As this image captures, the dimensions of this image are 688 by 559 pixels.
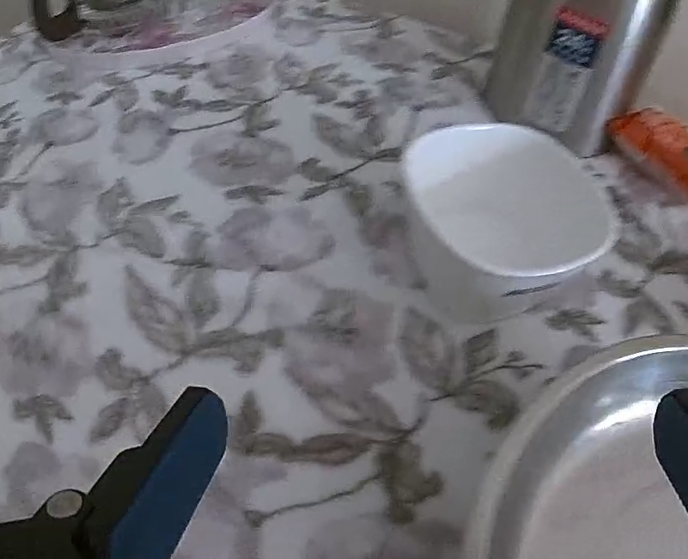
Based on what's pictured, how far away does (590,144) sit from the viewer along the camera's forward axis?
0.37m

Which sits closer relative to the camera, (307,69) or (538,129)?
(538,129)

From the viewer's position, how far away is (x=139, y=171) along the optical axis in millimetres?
335

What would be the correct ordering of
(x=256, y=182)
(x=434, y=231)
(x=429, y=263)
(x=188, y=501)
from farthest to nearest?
(x=256, y=182)
(x=429, y=263)
(x=434, y=231)
(x=188, y=501)

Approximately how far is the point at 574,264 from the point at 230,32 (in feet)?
1.21

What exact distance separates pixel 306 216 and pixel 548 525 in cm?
21.8

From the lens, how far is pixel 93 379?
9.65 inches

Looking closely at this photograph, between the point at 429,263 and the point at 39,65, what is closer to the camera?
the point at 429,263

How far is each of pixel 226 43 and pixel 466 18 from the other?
9.90 inches

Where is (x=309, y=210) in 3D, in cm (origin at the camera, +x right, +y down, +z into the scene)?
(-2.2, -4.2, 32.4)

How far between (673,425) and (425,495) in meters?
0.15

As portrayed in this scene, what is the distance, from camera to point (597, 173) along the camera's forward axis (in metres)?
0.37

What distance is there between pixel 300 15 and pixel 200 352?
0.38 metres

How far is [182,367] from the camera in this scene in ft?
0.83

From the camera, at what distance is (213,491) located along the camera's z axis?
0.22m

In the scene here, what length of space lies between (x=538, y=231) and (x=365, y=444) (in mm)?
169

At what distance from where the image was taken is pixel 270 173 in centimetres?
34.2

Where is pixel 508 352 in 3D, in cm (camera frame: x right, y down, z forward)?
(8.7, 4.0, 27.1)

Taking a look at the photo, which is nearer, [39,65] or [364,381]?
[364,381]

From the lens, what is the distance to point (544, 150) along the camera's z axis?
0.952ft

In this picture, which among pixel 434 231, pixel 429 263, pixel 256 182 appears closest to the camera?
pixel 434 231

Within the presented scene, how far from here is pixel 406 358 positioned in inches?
10.48

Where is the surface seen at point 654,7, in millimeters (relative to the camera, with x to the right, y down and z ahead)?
(209, -190, 283)
